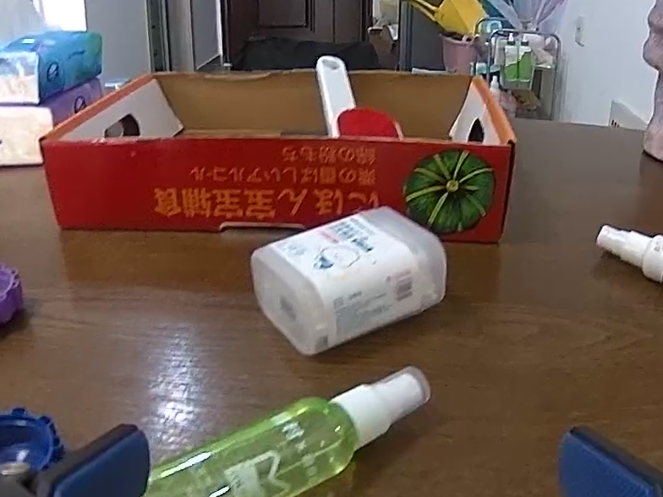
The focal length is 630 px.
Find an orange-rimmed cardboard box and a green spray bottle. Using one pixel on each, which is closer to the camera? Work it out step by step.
Orange-rimmed cardboard box: pixel (168, 151), depth ≈ 39.9 cm
Green spray bottle: pixel (225, 483), depth ≈ 20.5 cm
Compare the depths: 20.5 < 39.9
Answer: green spray bottle
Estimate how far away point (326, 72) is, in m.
0.552
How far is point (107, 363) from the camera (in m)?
0.305
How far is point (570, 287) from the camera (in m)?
0.373
